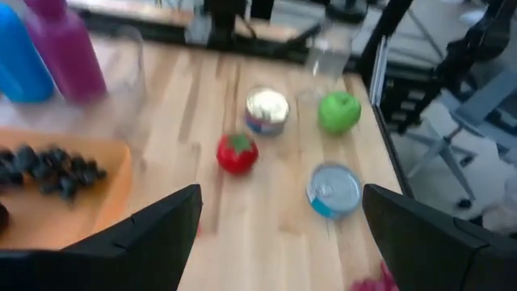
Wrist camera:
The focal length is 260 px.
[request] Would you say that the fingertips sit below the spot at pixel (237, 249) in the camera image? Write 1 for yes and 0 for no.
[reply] 0
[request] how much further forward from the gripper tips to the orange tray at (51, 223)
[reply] About 184 mm
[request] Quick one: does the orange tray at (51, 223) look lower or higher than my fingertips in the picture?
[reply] Lower
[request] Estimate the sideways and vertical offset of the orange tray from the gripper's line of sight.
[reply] 282 mm to the left and 151 mm down
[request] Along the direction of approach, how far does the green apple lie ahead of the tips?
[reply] About 381 mm
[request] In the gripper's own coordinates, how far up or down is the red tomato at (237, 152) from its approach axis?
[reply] 82 mm down
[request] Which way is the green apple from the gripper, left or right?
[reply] Right
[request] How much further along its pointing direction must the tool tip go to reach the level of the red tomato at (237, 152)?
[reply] About 263 mm
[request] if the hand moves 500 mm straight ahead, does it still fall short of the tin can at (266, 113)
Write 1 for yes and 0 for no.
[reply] 0
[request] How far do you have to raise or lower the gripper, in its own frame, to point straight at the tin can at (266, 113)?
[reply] 47 mm down
